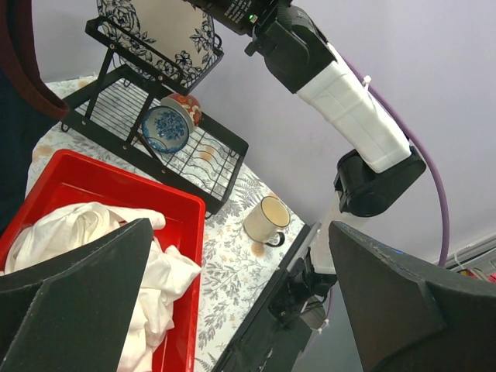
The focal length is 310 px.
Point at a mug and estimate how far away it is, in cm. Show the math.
Position in the image: (267, 221)
Edges: (255, 240), (285, 207)
Span in the image = √((285 − 255)² + (240 − 207)²) = 45 px
Physical span ≈ 11.3 cm
Depth = focal length × physical span / span in the image = 310 × 11.3 / 45 = 77.8 cm
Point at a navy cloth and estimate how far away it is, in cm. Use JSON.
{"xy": [15, 132], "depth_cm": 35.0}
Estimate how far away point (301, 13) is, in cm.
30.9
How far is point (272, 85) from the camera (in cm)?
85.8
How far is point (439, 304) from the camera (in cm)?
6.6
